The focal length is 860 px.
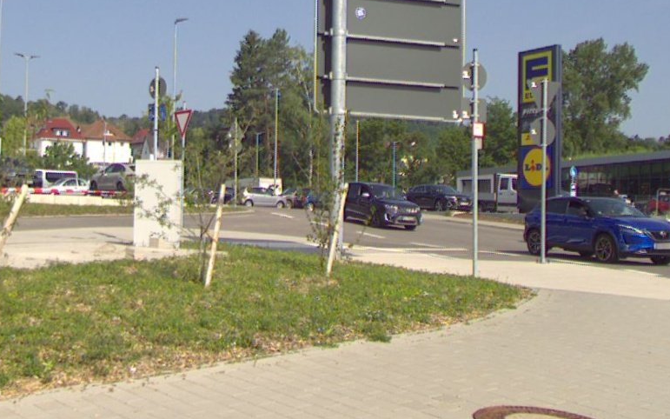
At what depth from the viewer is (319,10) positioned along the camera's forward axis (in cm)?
1555

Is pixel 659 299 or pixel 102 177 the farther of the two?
pixel 102 177

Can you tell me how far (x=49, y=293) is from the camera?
7718mm

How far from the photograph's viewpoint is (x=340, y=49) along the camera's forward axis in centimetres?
1531

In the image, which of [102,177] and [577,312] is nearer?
[577,312]

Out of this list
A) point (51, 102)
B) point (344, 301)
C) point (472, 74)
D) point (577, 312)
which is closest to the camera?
point (51, 102)

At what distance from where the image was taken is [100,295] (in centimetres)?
793

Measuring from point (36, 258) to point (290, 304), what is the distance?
14.0ft

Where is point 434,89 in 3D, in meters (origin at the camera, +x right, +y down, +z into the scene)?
(1.78, -2.17, 16.59)

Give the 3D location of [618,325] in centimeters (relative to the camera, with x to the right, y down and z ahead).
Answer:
(263, 105, 891)

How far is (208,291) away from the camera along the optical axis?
28.9 ft

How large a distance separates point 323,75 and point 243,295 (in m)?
7.42

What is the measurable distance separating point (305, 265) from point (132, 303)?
4242mm

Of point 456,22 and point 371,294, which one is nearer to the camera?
point 371,294

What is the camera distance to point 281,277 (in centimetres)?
1063

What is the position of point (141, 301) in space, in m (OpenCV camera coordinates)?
(-1.81, 0.84, 7.96)

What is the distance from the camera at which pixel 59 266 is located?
9883 millimetres

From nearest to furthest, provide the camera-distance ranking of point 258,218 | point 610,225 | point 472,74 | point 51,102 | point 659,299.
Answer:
point 51,102
point 659,299
point 472,74
point 610,225
point 258,218

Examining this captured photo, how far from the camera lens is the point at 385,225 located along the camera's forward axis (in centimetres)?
3370

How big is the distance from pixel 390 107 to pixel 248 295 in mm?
7997

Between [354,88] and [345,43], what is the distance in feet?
2.86

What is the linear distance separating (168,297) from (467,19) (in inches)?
412

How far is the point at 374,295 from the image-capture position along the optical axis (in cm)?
961
